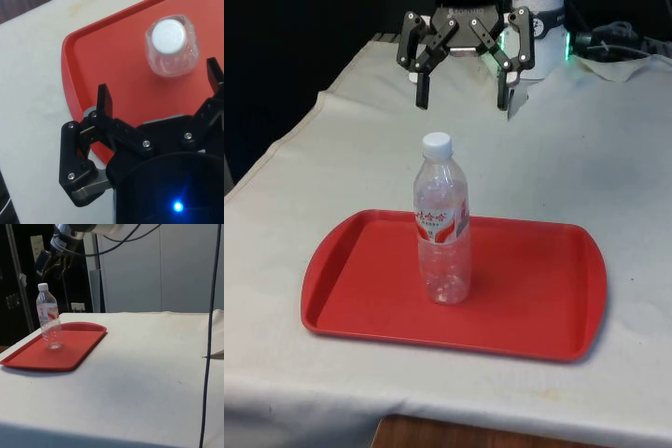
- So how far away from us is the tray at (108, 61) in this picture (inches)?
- About 20.2 inches
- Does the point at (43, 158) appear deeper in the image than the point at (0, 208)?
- Nope
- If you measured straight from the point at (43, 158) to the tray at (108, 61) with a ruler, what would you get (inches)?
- About 9.1 inches
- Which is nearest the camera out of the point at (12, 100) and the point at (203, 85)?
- The point at (203, 85)
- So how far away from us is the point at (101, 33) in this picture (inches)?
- About 20.1 inches
